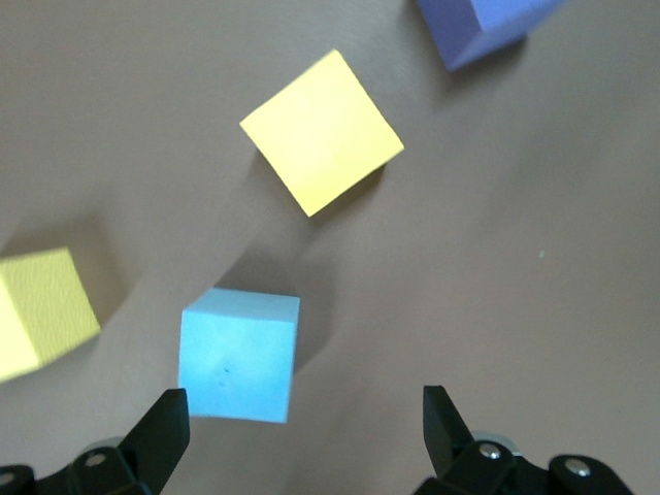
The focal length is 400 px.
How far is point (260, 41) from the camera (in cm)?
25.2
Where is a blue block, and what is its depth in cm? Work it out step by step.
Pixel: (237, 353)
Opposite edges: (180, 349), (293, 360)
Apparent size = sqrt((293 - 180)^2 + (360 - 349)^2) = 114 px
True size ≈ 6.1 cm
Distance = focal length * true size / apparent size = 400 * 6.1 / 114 = 21.4 cm
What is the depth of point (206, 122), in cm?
25.7
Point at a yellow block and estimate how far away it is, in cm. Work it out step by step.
Pixel: (322, 133)
Opposite edges: (274, 169), (369, 98)
Apparent size = sqrt((369 - 274)^2 + (169 - 98)^2) = 119 px
True size ≈ 5.9 cm
Distance = focal length * true size / apparent size = 400 * 5.9 / 119 = 19.8 cm
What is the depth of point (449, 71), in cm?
25.5
